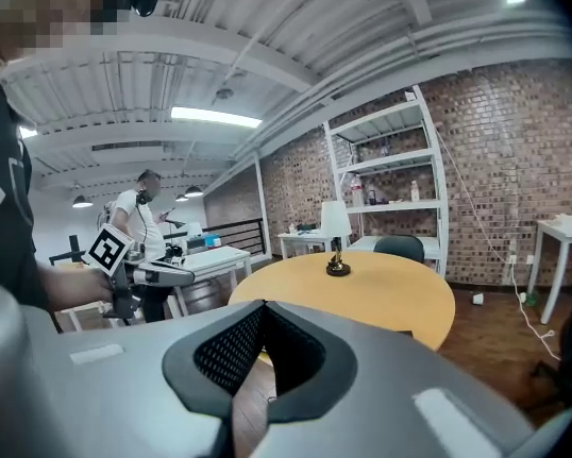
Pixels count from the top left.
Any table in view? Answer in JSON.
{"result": true}

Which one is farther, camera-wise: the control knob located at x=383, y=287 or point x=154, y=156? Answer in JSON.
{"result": null}

